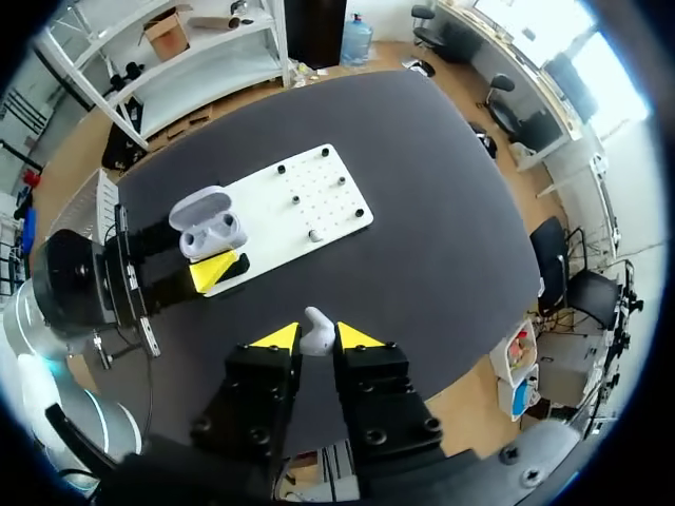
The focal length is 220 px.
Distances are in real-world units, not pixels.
- point-to-point distance the spot at pixel x=412, y=331–the spot at pixel x=456, y=209: 9.4 inches
- camera-to-spot at pixel x=412, y=331 distance: 12.8 inches
- Euclidean the spot at pixel x=269, y=74–the spot at pixel x=418, y=235: 56.6 inches
- camera depth of the spot at pixel x=501, y=323: 13.2 inches
- nearer to lens (the spot at pixel x=418, y=235 / the spot at pixel x=269, y=74): the spot at pixel x=418, y=235
